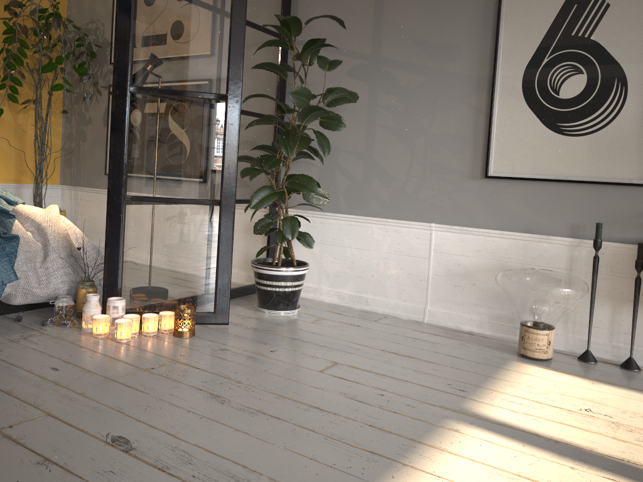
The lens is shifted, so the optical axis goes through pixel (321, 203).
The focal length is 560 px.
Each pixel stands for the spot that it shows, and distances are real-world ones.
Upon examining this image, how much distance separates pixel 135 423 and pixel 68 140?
4230 millimetres

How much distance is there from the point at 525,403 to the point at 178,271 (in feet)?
5.80

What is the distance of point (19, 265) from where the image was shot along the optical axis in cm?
280

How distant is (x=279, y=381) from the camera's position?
223cm

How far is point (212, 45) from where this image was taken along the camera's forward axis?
2.87 meters

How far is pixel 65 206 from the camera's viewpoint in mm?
5379

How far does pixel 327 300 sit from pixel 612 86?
6.90ft

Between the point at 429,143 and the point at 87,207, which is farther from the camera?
the point at 87,207

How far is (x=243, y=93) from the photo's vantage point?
359 centimetres

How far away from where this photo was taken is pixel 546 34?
2969 millimetres

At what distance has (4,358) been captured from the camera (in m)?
2.29

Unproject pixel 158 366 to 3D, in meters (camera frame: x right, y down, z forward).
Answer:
(-0.68, 0.68, 2.32)

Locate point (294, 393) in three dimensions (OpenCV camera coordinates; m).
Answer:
(-0.10, 0.73, 2.12)

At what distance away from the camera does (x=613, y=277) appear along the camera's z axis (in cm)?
282

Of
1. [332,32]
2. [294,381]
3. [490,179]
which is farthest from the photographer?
[332,32]

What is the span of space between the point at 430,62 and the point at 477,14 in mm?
373

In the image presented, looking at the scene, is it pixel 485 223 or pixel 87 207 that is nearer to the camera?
pixel 485 223

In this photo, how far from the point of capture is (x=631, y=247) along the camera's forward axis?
108 inches

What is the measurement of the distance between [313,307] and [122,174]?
1449 millimetres

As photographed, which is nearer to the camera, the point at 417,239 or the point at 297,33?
the point at 297,33

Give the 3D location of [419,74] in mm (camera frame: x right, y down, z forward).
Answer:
(596, -782, 3389)

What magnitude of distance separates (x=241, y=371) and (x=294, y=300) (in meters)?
1.03

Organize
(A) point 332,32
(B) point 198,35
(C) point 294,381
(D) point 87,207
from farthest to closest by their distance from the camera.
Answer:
(D) point 87,207 > (A) point 332,32 > (B) point 198,35 > (C) point 294,381
